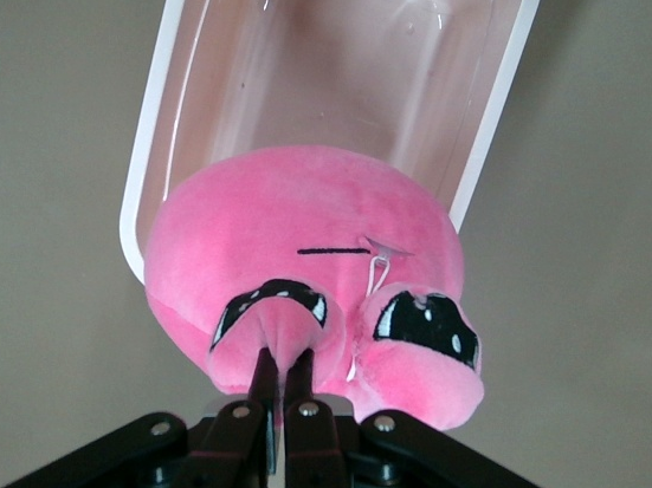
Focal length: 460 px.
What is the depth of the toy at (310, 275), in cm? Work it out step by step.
True size ~ 15.2 cm
Edge pixels: (148, 244), (459, 305)
Size in pixels = sqrt((459 - 148)**2 + (305 - 244)**2) = 317 px
Distance = focal length * true size / size in pixels = 460 * 15.2 / 317 = 22.1 cm
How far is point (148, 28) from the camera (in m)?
0.440
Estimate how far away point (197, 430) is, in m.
0.118
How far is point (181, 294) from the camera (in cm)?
21.0
